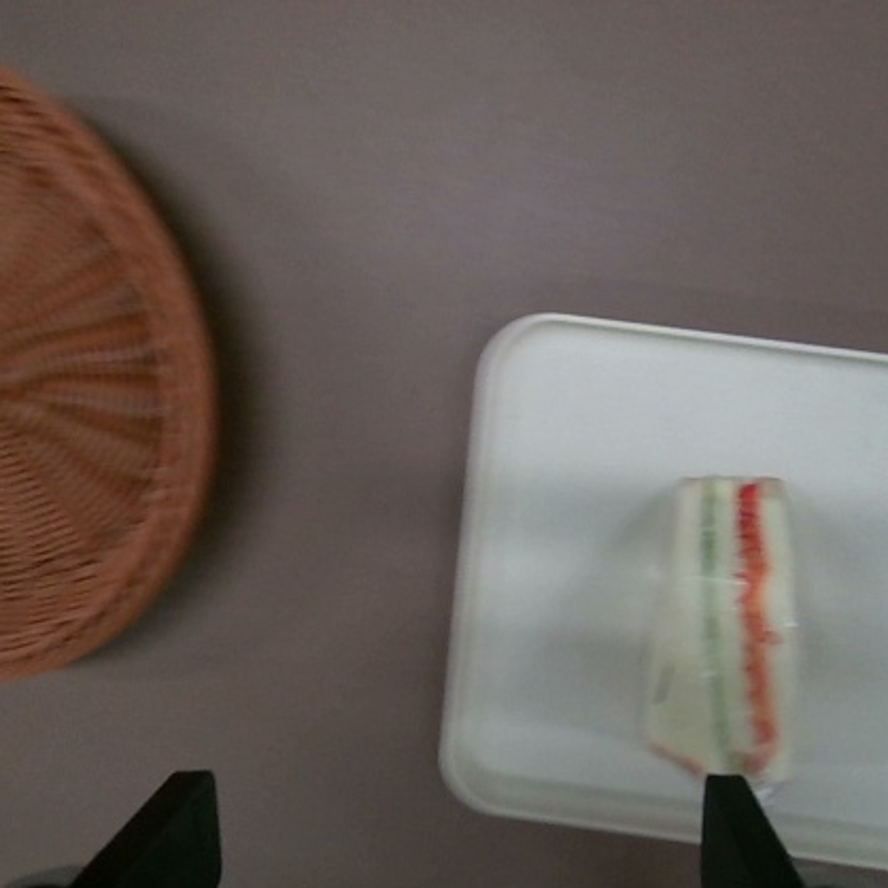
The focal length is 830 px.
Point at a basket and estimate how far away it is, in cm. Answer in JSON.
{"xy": [28, 387], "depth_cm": 41.1}
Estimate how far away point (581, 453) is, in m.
0.406
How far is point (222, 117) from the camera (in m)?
0.386
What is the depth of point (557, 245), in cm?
38.7
